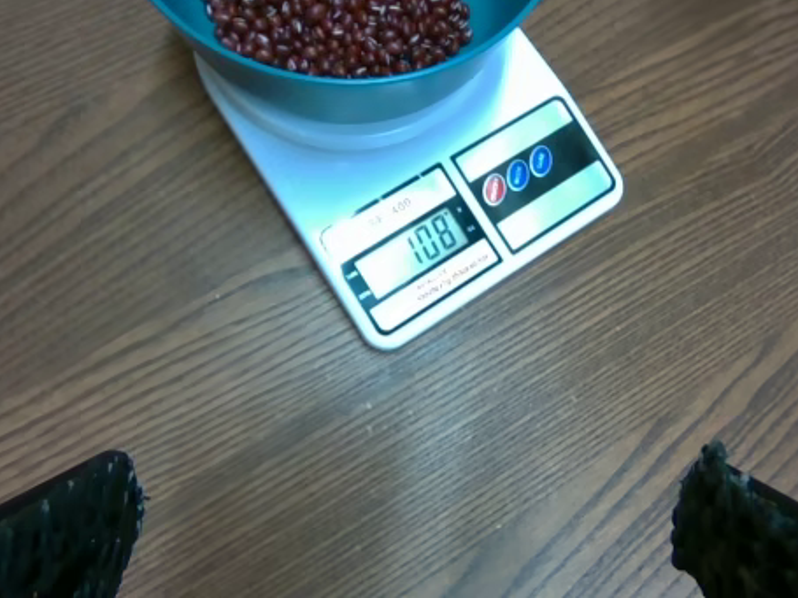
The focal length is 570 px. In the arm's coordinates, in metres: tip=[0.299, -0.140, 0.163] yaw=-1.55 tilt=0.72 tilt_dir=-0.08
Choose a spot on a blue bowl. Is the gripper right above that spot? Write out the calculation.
Blue bowl: pixel (360, 92)
Spot straight below the gripper: (381, 451)
Error right in the picture ≈ -0.014 m
Error up in the picture ≈ 0.121 m
Picture right, in the arm's axes = (cos(yaw), sin(yaw)) = (cos(-1.55), sin(-1.55)) = (0.021, -1.000)
Picture up, in the arm's axes = (-sin(yaw), cos(yaw)) = (1.000, 0.021)
Move = error right · picture right + error up · picture up = -0.014 · (0.021, -1.000) + 0.121 · (1.000, 0.021) = (0.121, 0.017) m
Goal = tip + move = (0.299, -0.140) + (0.121, 0.017) = (0.420, -0.123) m
Distance to move = √(0.121² + 0.017²) = 0.122 m
Lined up (within 0.02 m)? 0.122 ≥ 0.02, so no
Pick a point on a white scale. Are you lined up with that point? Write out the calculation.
White scale: pixel (430, 197)
Spot straight below the gripper: (381, 451)
Error right in the picture ≈ 0.018 m
Error up in the picture ≈ 0.116 m
Picture right, in the arm's axes = (cos(yaw), sin(yaw)) = (cos(-1.55), sin(-1.55)) = (0.021, -1.000)
Picture up, in the arm's axes = (-sin(yaw), cos(yaw)) = (1.000, 0.021)
Move = error right · picture right + error up · picture up = 0.018 · (0.021, -1.000) + 0.116 · (1.000, 0.021) = (0.116, -0.016) m
Goal = tip + move = (0.299, -0.140) + (0.116, -0.016) = (0.415, -0.156) m
Distance to move = √(0.116² + (-0.016)²) = 0.117 m
Lined up (within 0.02 m)? 0.117 ≥ 0.02, so no
